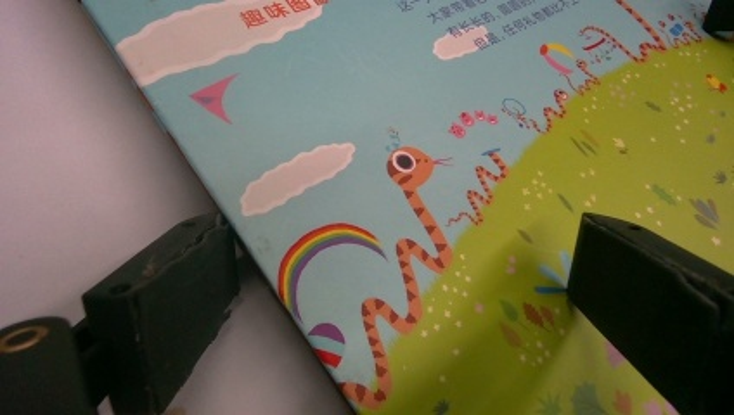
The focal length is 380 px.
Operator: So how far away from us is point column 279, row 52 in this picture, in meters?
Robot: 0.096 meters
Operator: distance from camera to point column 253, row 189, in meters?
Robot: 0.081 meters
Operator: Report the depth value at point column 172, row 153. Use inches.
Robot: 4.2 inches
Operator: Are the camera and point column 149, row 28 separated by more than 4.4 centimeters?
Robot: Yes
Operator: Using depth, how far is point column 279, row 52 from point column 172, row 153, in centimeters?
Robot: 4.3 centimeters
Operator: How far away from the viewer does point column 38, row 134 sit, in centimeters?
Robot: 9.7 centimeters
